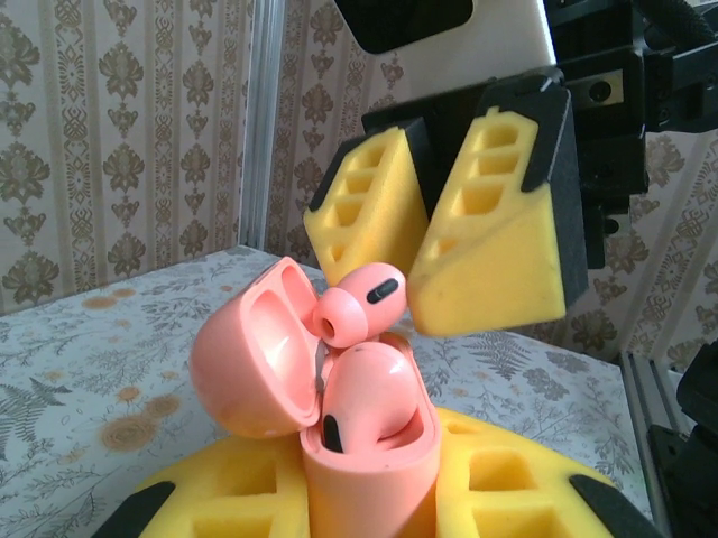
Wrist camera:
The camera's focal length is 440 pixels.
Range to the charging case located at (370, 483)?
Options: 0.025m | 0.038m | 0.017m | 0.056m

0.056m

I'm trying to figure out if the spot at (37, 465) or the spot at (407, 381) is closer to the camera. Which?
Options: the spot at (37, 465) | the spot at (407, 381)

the spot at (407, 381)

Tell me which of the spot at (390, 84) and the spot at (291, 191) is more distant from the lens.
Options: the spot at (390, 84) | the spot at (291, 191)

the spot at (291, 191)

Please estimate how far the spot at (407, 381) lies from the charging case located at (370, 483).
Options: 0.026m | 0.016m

0.016m

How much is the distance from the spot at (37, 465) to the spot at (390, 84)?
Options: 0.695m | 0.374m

0.695m

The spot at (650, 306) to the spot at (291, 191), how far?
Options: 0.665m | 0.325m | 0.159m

0.665m

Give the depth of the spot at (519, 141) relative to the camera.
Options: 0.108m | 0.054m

0.108m

